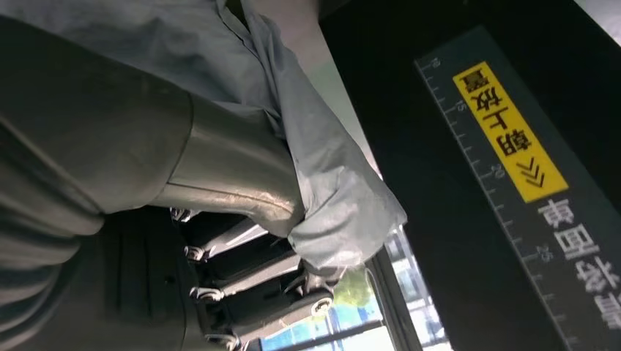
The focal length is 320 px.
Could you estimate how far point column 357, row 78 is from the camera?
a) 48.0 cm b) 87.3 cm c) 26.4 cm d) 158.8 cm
c
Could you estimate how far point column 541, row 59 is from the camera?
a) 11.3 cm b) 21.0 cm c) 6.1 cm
b
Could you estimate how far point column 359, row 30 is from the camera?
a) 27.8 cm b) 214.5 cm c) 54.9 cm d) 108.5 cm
a
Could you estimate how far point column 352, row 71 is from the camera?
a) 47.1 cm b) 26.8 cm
b
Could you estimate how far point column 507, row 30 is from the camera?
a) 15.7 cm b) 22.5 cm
b
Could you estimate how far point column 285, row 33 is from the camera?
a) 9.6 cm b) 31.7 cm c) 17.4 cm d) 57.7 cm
b
